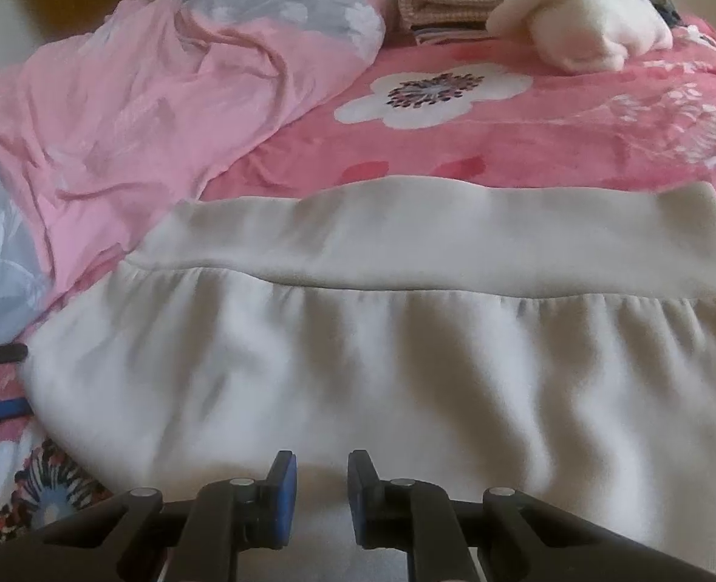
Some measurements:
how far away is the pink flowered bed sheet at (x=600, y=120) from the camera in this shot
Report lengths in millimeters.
352 mm

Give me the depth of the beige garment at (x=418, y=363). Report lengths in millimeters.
181 mm

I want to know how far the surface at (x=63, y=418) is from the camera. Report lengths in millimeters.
244 mm

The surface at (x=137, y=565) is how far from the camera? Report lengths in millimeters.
59 mm

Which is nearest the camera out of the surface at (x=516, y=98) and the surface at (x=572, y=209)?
the surface at (x=572, y=209)

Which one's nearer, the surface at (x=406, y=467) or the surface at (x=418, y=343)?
the surface at (x=406, y=467)

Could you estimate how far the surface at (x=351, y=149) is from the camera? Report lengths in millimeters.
460 mm

